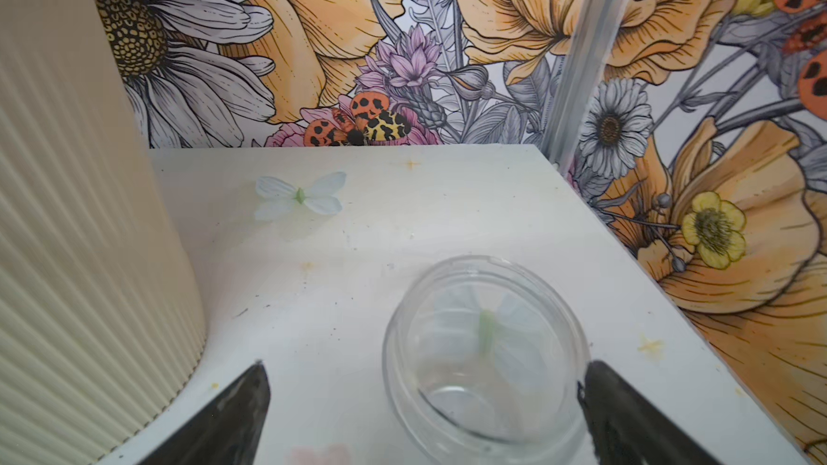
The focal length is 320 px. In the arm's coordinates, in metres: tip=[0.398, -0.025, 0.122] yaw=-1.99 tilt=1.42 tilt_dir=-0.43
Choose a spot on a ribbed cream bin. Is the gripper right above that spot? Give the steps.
Ribbed cream bin: at (93, 321)
Where the gripper would land: below the image
Gap right in the image ≈ -0.147 m
Gap up in the image ≈ 0.035 m
Image right, in the arm's axes = (cos(yaw), sin(yaw)) = (cos(-1.99), sin(-1.99)) = (-0.407, -0.913)
Image up, in the arm's axes = (-sin(yaw), cos(yaw)) = (0.913, -0.407)
Move = gap right · image right + gap up · image up = -0.147 · (-0.407, -0.913) + 0.035 · (0.913, -0.407) = (0.092, 0.120) m
Target = tip + move = (0.398, -0.025) + (0.092, 0.120) = (0.490, 0.095) m
Distance to move = √(0.092² + 0.120²) = 0.151 m
Lined up (within 0.02 m)? 0.151 ≥ 0.02, so no
